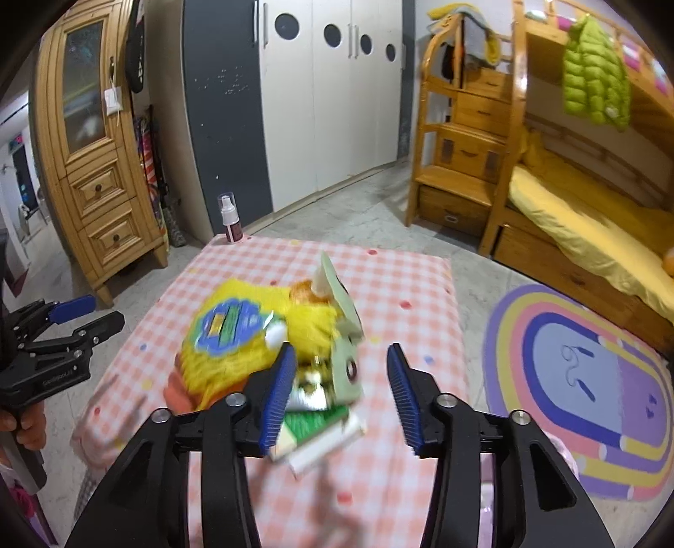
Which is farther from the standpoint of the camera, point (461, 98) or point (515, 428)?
point (461, 98)

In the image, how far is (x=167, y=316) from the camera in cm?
32.3

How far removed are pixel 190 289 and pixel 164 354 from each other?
126 millimetres

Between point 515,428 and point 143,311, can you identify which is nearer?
point 515,428

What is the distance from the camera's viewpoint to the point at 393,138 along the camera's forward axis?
6.709 feet

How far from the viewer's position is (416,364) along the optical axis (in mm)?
272

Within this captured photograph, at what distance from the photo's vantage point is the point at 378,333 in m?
0.308

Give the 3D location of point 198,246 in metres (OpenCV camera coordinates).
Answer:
(-0.769, -0.215, 1.245)

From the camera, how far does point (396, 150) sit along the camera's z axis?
2180mm

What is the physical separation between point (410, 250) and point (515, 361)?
70.1 cm

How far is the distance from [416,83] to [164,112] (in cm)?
229.0

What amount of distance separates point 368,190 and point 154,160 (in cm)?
142.8

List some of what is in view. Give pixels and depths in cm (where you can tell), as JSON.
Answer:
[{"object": "striped rug", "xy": [581, 379]}, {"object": "bunk bed", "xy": [568, 210]}, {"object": "pale green carton", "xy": [346, 358], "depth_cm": 20.9}, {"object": "wooden cabinet", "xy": [97, 168]}, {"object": "green box", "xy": [316, 421], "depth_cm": 20.1}]

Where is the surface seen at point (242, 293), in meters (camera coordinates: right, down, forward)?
(-0.094, 0.007, 0.239)

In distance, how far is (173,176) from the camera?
40.77 inches

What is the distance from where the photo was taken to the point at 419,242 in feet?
4.118

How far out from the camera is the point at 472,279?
1.034m

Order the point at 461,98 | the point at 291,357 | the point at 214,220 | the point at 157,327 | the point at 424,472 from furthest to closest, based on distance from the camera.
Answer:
the point at 461,98 → the point at 214,220 → the point at 157,327 → the point at 424,472 → the point at 291,357
